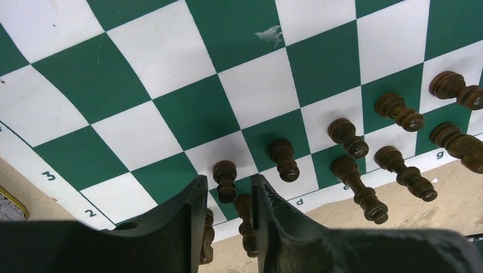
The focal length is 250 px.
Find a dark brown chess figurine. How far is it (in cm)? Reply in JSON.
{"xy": [388, 157], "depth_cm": 16.4}
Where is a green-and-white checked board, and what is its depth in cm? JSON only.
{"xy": [155, 87], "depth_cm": 12.5}
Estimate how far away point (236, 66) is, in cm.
12.4
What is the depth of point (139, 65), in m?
0.117
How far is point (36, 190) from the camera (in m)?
0.151
